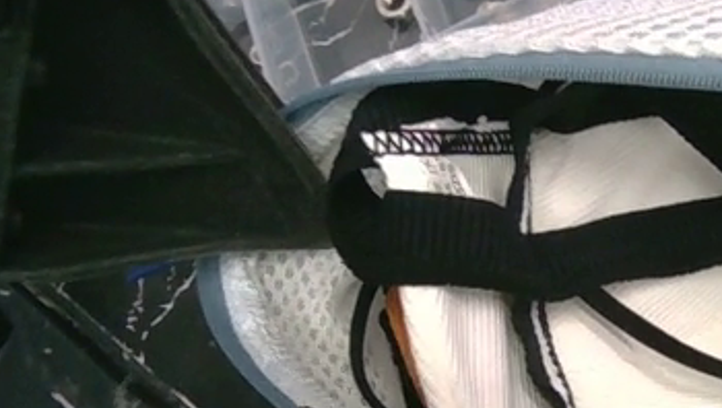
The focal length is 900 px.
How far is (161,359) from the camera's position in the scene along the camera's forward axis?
336mm

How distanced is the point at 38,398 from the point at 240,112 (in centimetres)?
21.2

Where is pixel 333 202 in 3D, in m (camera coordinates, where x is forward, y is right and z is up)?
(0.194, -0.005, 0.000)

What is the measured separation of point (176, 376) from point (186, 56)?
0.18 meters

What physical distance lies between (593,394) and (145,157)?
0.338 ft

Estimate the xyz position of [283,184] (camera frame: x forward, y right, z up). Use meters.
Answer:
(0.204, -0.016, 0.004)

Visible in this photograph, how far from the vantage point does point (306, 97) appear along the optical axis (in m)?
0.20

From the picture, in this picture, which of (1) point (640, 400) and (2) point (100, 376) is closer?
(1) point (640, 400)

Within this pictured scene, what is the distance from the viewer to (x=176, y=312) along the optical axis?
1.107 feet

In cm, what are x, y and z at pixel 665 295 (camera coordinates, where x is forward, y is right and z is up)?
(19.9, 7.0, -2.1)

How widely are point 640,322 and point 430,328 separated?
0.05 metres

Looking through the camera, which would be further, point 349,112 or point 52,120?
point 349,112

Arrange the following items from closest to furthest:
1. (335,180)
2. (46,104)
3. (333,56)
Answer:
(46,104)
(335,180)
(333,56)

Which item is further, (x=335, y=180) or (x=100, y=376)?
(x=100, y=376)

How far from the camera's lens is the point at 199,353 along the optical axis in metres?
0.33

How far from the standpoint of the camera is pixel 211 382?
326 mm

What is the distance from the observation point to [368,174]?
0.620 ft

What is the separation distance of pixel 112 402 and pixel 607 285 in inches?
8.30

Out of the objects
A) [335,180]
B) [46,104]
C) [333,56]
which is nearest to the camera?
[46,104]

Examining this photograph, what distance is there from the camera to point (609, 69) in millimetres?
163

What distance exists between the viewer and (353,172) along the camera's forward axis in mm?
189

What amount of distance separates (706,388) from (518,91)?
7.9cm

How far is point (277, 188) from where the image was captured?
203mm
